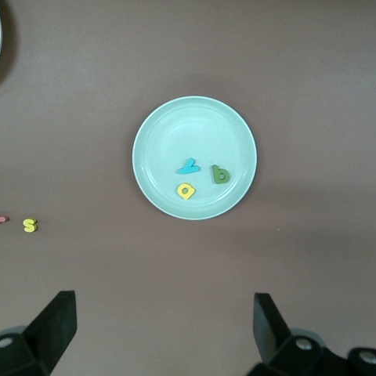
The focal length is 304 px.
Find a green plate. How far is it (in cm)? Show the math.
Location: (193, 124)
Endpoints: (132, 157), (256, 157)
Size in pixels = 256 - 132 = 124 px
Physical size: about 19.8 cm
Depth = focal length * physical size / size in pixels = 304 * 19.8 / 124 = 48.5 cm
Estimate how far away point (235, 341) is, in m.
0.586
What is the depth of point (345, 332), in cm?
57.2
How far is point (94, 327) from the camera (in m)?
0.590
